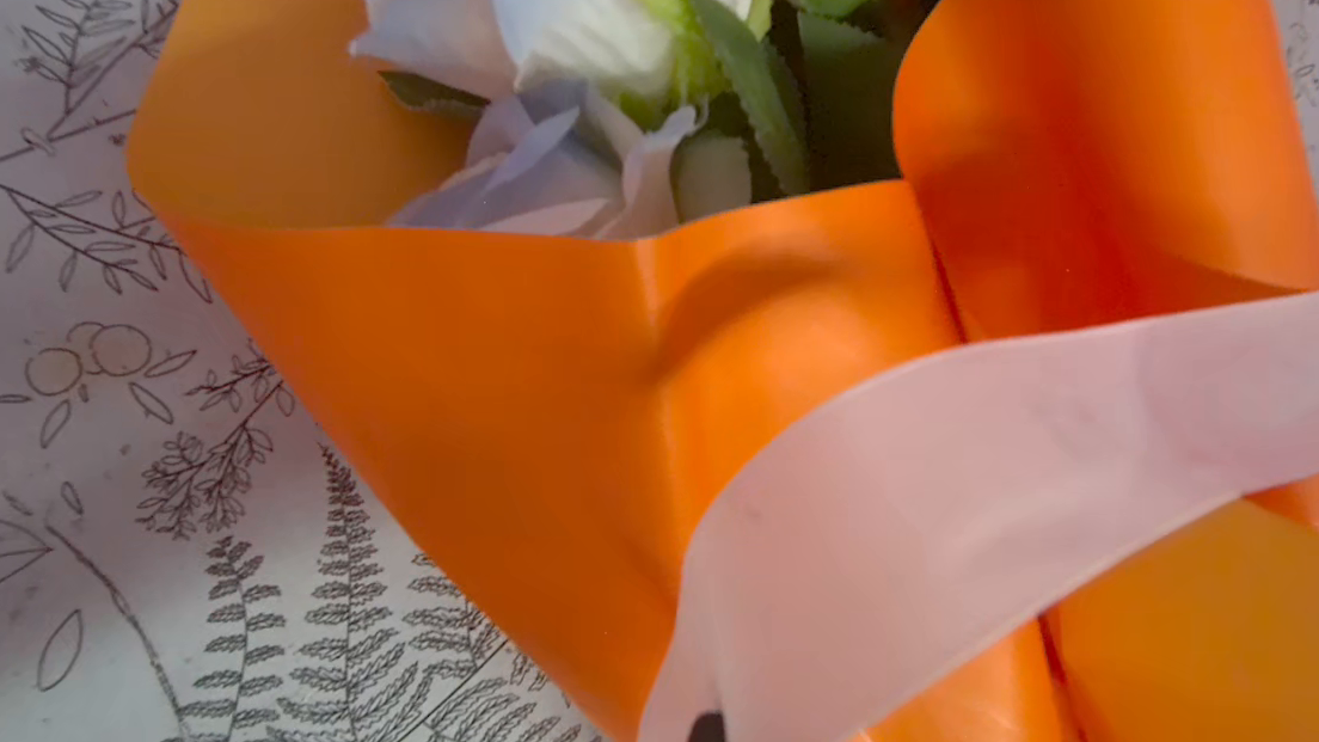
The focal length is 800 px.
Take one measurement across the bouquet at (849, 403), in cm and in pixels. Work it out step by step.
Actual size: about 15.1 cm
Opposite edges: (495, 622), (1296, 128)
Size in the image = sqrt((1296 - 495)^2 + (622 - 128)^2) = 941 px
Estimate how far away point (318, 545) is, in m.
0.16
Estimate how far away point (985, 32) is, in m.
0.15
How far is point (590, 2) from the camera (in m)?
0.12
